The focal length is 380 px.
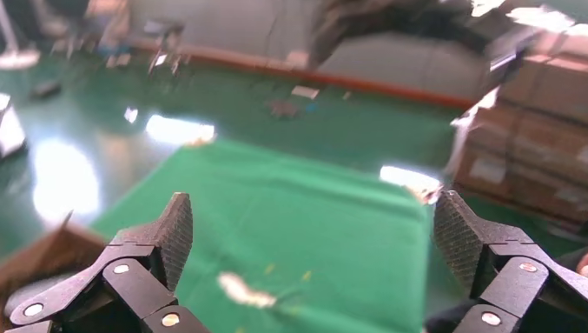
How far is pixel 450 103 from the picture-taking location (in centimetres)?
275.9

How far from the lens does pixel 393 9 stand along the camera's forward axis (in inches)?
11.78

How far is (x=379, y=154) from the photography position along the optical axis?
2215 mm

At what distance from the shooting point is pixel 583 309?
0.308 feet

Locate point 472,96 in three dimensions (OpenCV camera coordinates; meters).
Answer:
(1.251, -0.493, 2.680)

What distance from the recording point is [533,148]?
5.319ft

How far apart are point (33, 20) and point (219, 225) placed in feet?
11.657

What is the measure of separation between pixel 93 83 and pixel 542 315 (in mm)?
3146

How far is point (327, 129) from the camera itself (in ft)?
7.910

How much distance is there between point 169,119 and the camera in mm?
2397

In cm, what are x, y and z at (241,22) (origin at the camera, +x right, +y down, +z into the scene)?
(-41.1, -113.4, 302.1)

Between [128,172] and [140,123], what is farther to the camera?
[140,123]

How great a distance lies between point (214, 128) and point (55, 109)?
1034 mm

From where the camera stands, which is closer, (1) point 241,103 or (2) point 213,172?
(2) point 213,172

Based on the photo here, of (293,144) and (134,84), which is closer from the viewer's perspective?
(293,144)

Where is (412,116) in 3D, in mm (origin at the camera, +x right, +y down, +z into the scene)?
(830, -349, 2660)

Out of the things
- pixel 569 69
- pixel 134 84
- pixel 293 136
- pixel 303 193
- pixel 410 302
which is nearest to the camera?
pixel 410 302

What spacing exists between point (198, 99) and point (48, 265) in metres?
2.214

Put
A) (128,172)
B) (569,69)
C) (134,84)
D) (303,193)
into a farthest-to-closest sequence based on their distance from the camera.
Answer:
(134,84) → (128,172) → (569,69) → (303,193)

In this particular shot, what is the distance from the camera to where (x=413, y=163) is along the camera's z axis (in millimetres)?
2141

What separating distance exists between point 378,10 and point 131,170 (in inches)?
73.46

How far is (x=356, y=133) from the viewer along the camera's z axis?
2.392 metres

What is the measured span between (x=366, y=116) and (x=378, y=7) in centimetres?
234.8
